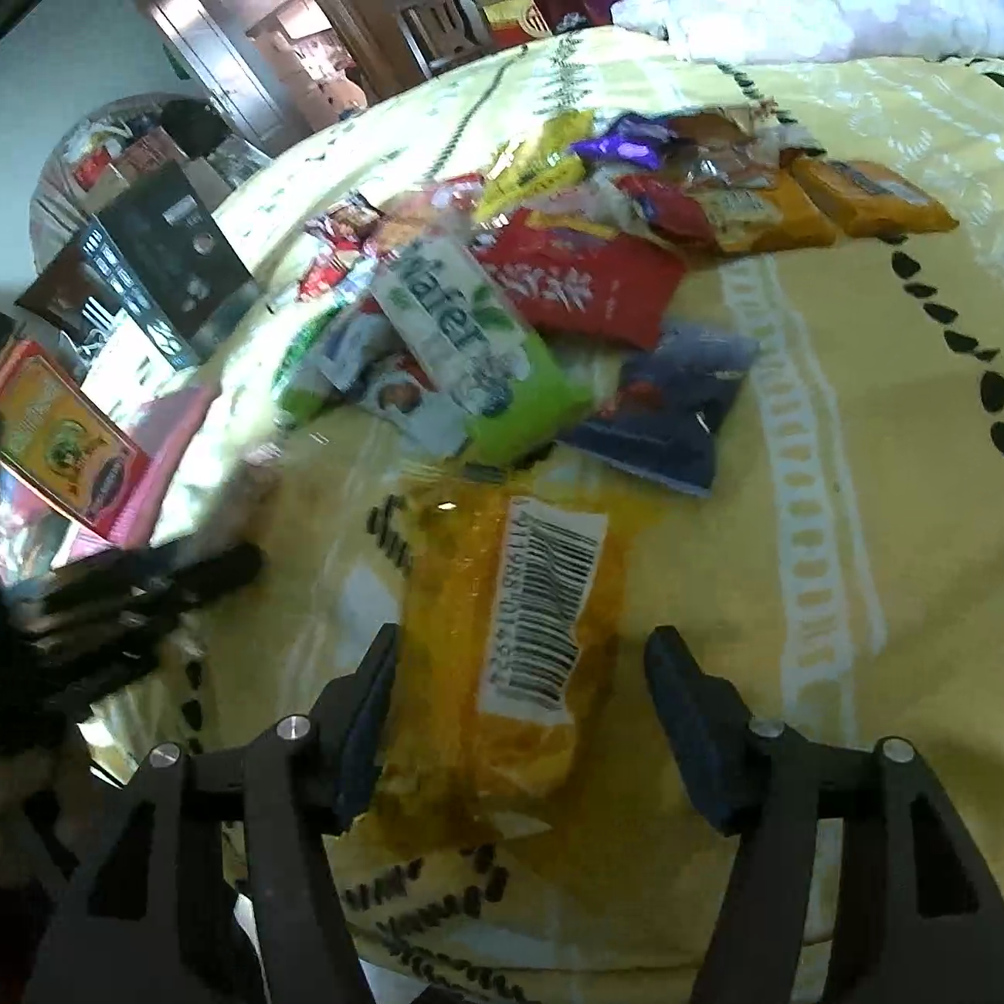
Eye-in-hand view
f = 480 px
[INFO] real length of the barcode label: 5.2 cm
